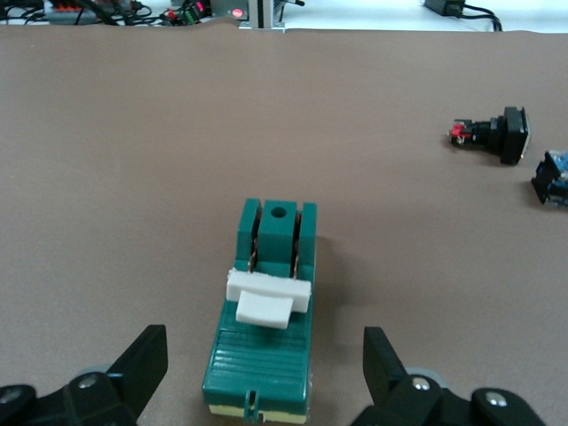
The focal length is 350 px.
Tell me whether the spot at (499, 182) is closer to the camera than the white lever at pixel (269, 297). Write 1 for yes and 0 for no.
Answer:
0
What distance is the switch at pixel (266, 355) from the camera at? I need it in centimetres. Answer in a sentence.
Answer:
The distance between the lens and the switch at pixel (266, 355) is 14.9 centimetres.
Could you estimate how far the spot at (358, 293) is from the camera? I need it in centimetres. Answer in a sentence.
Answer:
The estimated depth of the spot at (358, 293) from the camera is 21.0 centimetres.
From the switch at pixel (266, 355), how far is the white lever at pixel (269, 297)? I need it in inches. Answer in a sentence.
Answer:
The distance separating the switch at pixel (266, 355) and the white lever at pixel (269, 297) is roughly 1.0 inches.
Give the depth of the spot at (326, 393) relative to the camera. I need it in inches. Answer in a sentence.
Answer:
The spot at (326, 393) is at a depth of 6.6 inches.
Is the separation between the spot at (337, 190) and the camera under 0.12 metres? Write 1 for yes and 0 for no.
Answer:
0
